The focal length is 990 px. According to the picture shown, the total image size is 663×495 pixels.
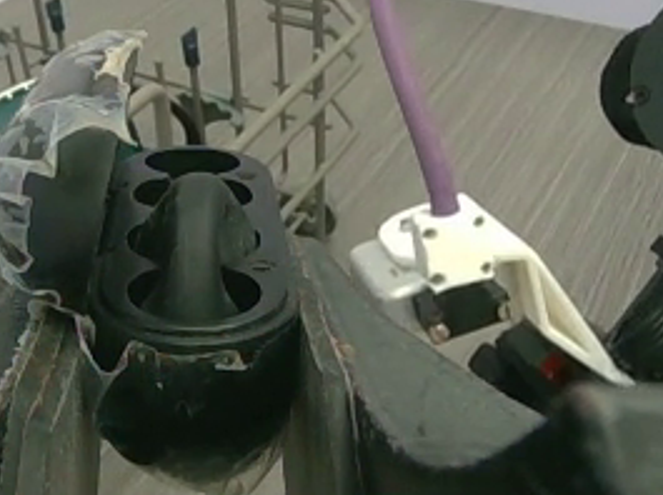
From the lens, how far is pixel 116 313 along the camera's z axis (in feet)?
0.342

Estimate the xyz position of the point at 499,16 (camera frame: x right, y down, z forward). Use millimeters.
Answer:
(133, -186, 792)

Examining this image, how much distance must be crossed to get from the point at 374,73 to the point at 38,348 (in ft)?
2.113

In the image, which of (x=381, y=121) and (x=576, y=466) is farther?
(x=381, y=121)

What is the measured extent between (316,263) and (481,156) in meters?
0.525

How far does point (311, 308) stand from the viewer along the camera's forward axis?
0.111 m

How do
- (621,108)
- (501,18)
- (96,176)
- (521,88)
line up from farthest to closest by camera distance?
(501,18) → (521,88) → (621,108) → (96,176)

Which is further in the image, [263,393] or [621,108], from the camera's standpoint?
[621,108]

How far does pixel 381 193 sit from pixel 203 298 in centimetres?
50.5

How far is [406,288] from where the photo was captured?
0.275 m

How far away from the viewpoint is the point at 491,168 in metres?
0.630

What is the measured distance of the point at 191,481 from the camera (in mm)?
112

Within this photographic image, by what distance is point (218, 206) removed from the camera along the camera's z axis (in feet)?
0.391

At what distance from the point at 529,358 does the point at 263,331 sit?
21.6 centimetres

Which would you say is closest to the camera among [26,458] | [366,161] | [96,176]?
[26,458]

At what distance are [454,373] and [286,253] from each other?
3.3 cm

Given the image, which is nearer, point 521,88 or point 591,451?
point 591,451

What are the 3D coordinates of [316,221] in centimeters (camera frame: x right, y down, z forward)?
(-0.9, -1.5, 54.9)

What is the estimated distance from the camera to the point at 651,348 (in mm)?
308

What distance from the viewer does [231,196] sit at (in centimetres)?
12.6

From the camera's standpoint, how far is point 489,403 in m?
0.087

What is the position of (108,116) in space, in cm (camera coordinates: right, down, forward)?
(-2.4, -1.4, 10.2)

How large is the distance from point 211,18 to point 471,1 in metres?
0.215
